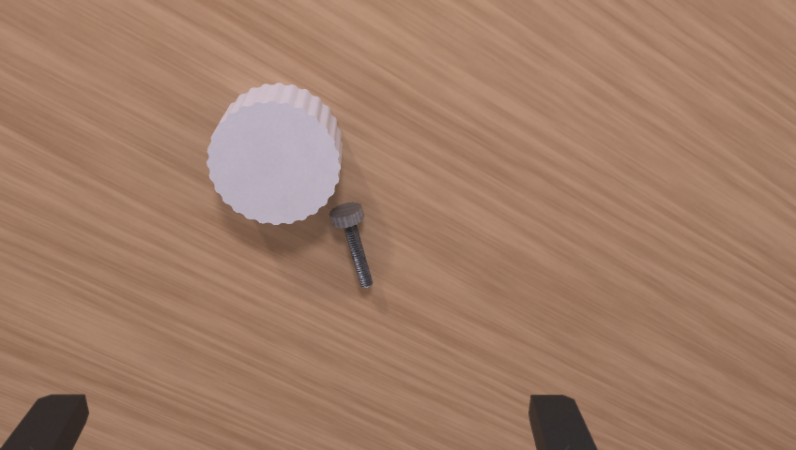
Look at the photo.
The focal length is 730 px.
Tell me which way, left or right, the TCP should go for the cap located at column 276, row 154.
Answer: left
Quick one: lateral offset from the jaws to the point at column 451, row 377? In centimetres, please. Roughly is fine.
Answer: right: 4
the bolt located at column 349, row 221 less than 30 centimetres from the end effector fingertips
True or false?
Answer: true
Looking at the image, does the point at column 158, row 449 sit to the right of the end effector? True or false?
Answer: false
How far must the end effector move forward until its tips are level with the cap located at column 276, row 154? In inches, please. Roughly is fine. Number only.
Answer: 7
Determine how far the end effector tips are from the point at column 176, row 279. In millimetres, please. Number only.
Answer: 243
